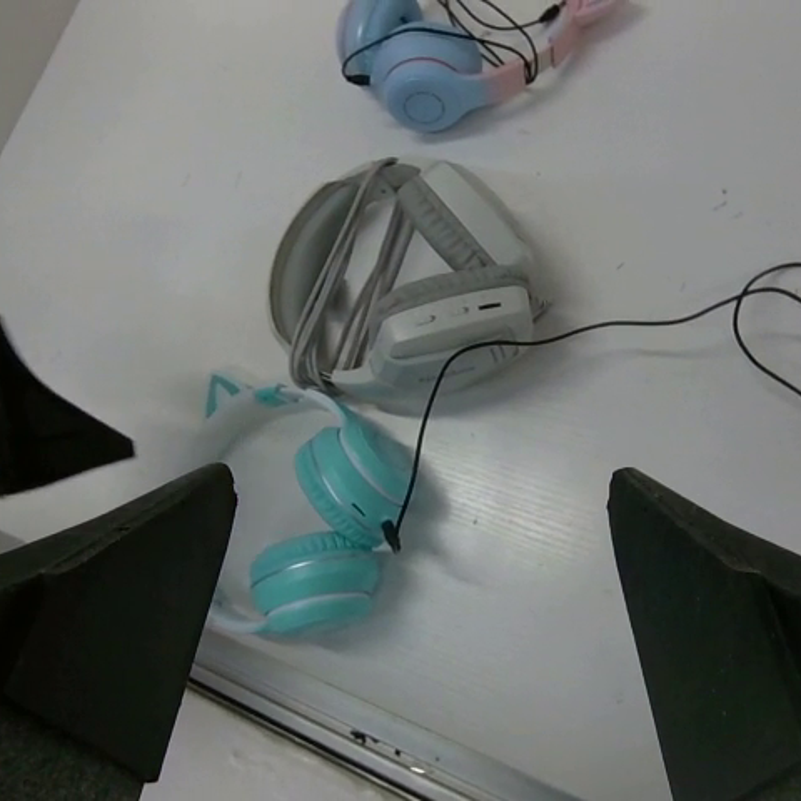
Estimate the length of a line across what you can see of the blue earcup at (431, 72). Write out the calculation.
Real span ≈ 8.5 cm
Opposite edges: (382, 101), (477, 47)
Span in pixels = √((477 - 382)² + (101 - 47)²) = 109 px
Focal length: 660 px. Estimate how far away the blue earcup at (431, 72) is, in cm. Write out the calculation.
Depth = focal length × real span / span in pixels = 660 × 8.5 / 109 = 51.5 cm
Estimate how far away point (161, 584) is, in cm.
11.1
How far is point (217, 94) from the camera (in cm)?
67.2
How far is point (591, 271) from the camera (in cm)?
47.9
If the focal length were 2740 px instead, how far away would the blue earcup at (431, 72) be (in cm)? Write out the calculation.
Depth = focal length × real span / span in pixels = 2740 × 8.5 / 109 = 213.7 cm
